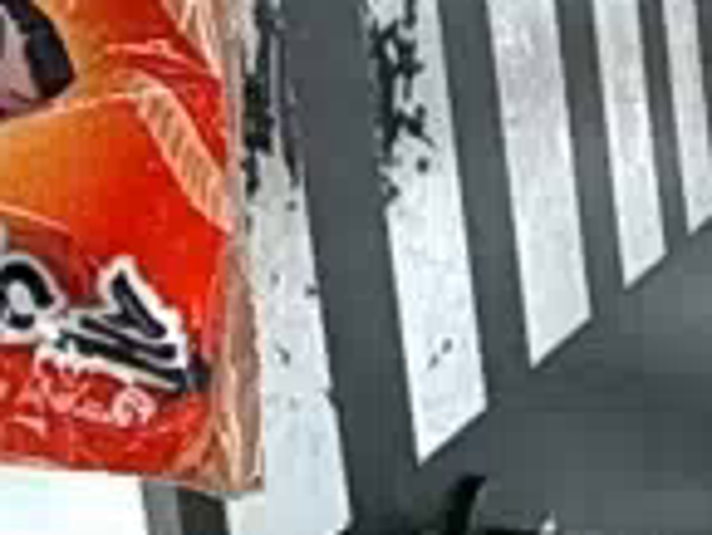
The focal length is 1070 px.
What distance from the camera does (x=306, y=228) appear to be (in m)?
2.182

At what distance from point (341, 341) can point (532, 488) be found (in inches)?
45.67

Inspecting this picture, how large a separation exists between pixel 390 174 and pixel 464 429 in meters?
0.726

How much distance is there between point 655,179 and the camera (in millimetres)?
4390

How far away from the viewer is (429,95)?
267.9cm

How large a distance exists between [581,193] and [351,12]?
151.5cm

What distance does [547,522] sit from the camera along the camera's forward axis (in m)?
3.304

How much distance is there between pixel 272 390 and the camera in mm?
2067

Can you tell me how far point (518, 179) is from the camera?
10.389ft

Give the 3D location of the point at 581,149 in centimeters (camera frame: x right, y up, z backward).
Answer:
(73.2, 39.8, -364.4)

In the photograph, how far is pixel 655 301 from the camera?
433.9 centimetres

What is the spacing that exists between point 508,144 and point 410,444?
0.983 m

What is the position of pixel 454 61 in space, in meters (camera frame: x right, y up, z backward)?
(0.248, 0.543, -2.813)

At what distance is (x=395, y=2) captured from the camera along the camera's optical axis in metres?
2.534

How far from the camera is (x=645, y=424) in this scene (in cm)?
416.4

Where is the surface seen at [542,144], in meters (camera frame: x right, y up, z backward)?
(0.553, 0.379, -3.327)
